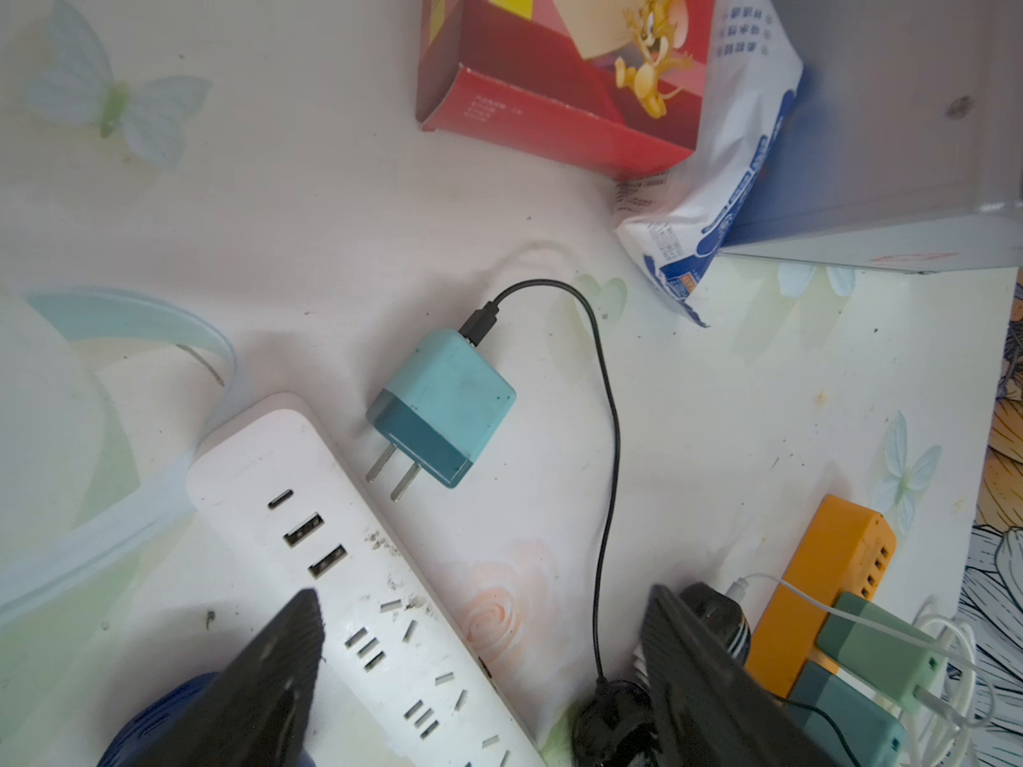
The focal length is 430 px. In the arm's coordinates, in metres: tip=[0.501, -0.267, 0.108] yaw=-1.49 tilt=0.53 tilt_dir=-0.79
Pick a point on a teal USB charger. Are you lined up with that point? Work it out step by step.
Teal USB charger: pixel (438, 411)
Where the gripper would land: (400, 476)
Error right in the picture ≈ 0.011 m
Error up in the picture ≈ 0.028 m
Picture right, in the arm's axes = (cos(yaw), sin(yaw)) = (cos(-1.49), sin(-1.49)) = (0.081, -0.997)
Picture up, in the arm's axes = (-sin(yaw), cos(yaw)) = (0.997, 0.081)
Move = error right * picture right + error up * picture up = 0.011 * (0.081, -0.997) + 0.028 * (0.997, 0.081) = (0.029, -0.009) m
New position = tip + move = (0.501, -0.267) + (0.029, -0.009) = (0.530, -0.276) m
Length of the move = sqrt(0.029^2 + (-0.009)^2) = 0.030 m
Lined up (within 0.02 m)? 0.030 >= 0.02, so no
